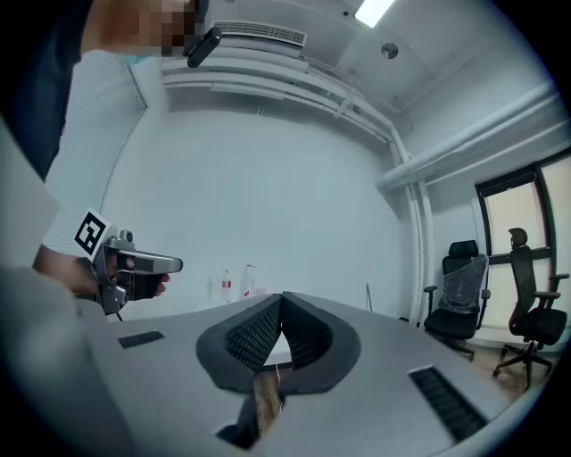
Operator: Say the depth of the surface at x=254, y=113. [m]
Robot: roughly 1.32 meters
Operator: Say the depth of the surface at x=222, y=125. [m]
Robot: roughly 1.18 meters
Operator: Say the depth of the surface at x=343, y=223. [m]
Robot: roughly 1.38 meters
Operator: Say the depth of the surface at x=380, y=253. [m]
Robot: roughly 1.49 meters
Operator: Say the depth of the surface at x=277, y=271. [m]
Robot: roughly 1.09 meters
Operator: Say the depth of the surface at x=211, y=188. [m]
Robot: roughly 1.05 meters
